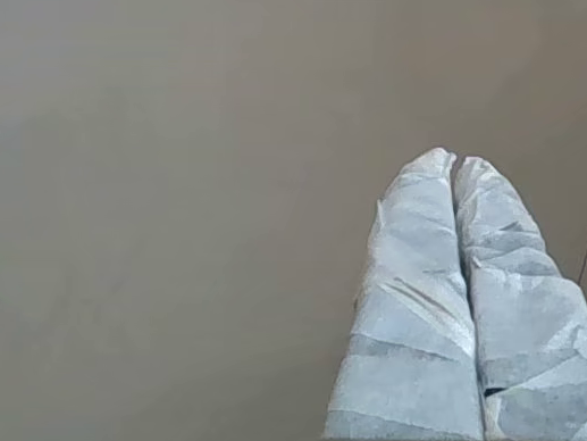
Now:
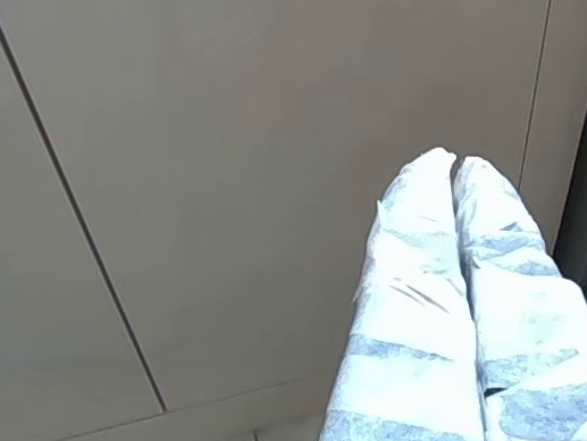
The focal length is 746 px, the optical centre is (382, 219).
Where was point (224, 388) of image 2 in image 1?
out of view
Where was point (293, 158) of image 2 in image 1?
[269, 381]
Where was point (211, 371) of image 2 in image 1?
out of view
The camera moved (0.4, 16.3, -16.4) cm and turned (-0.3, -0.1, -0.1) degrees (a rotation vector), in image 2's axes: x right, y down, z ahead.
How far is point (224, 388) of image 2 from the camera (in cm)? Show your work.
In image 1: out of view, so can't triangulate
Depth ≈ 90.3 cm
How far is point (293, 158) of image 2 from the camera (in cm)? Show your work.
In image 1: (269, 381)
Lens distortion: small
Without the rotation = (269, 381) rotated by (0.3, 0.1, 0.1) degrees = (270, 377)
Parallax in y = 377 − 158 = 219 px
Pixels from centre = 377 − 219 = 158 px
Depth = (focal length × move down − pixels from centre × move ahead) ÷ parallax = (746 × 16.3 − 158 × (-16.4)) ÷ 219 = (12159.8 − (-2591.2)) ÷ 219 = 14751 ÷ 219 = 67.4 cm
